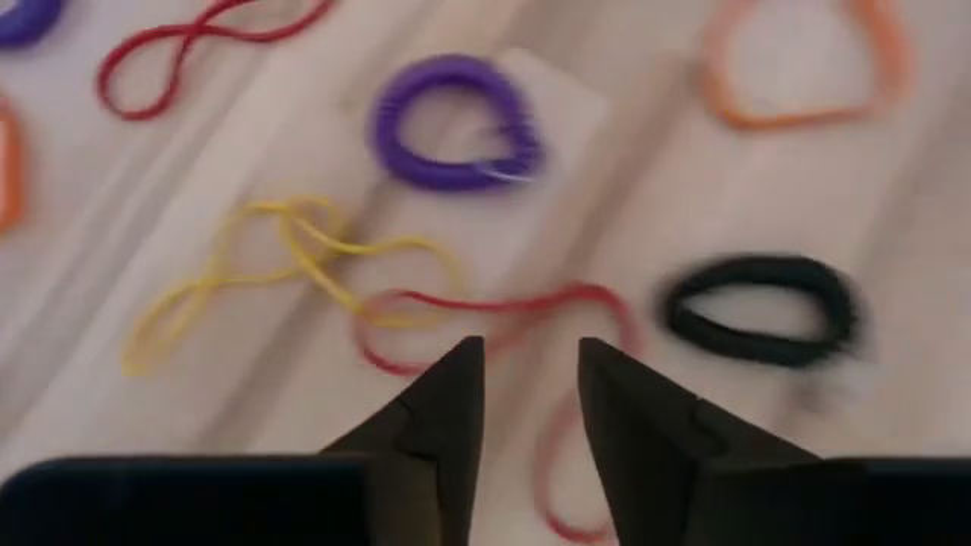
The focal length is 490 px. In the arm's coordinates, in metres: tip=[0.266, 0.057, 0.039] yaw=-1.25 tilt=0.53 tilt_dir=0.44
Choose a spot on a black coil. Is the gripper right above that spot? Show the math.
Black coil: pixel (759, 308)
Going straight down, the gripper lands at: (533, 364)
Gap right in the picture ≈ 0.071 m
Gap up in the picture ≈ 0.017 m
Picture right, in the arm's axes = (cos(yaw), sin(yaw)) = (cos(-1.25), sin(-1.25)) = (0.315, -0.949)
Picture up, in the arm's axes = (-sin(yaw), cos(yaw)) = (0.949, 0.315)
Move = gap right · picture right + gap up · picture up = 0.071 · (0.315, -0.949) + 0.017 · (0.949, 0.315) = (0.038, -0.062) m
Target = tip + move = (0.266, 0.057) + (0.038, -0.062) = (0.304, -0.005) m
Length of the move = √(0.038² + (-0.062)²) = 0.073 m
Lined up (within 0.02 m)? 0.073 ≥ 0.02, so no
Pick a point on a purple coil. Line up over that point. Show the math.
Purple coil: pixel (457, 125)
Going straight down, the gripper lands at: (533, 364)
Gap right in the picture ≈ -0.023 m
Gap up in the picture ≈ 0.077 m
Picture right, in the arm's axes = (cos(yaw), sin(yaw)) = (cos(-1.25), sin(-1.25)) = (0.315, -0.949)
Picture up, in the arm's axes = (-sin(yaw), cos(yaw)) = (0.949, 0.315)
Move = gap right · picture right + gap up · picture up = -0.023 · (0.315, -0.949) + 0.077 · (0.949, 0.315) = (0.066, 0.046) m
Target = tip + move = (0.266, 0.057) + (0.066, 0.046) = (0.332, 0.103) m
Length of the move = √(0.066² + 0.046²) = 0.080 m
Lined up before the move (within 0.02 m)? 0.080 ≥ 0.02, so no
